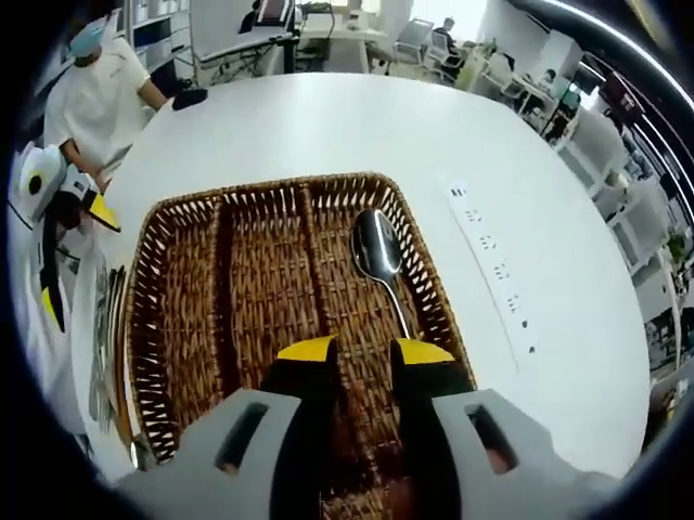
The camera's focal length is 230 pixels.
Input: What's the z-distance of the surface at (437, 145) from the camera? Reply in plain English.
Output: The picture puts the surface at (437, 145) at a depth of 35.7 cm.
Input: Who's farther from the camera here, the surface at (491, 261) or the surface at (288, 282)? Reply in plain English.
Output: Comparing how far the surface at (491, 261) and the surface at (288, 282) are from the camera, the farther is the surface at (491, 261).
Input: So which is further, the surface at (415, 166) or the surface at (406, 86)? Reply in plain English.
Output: Of the surface at (415, 166) and the surface at (406, 86), the camera is farther from the surface at (406, 86).
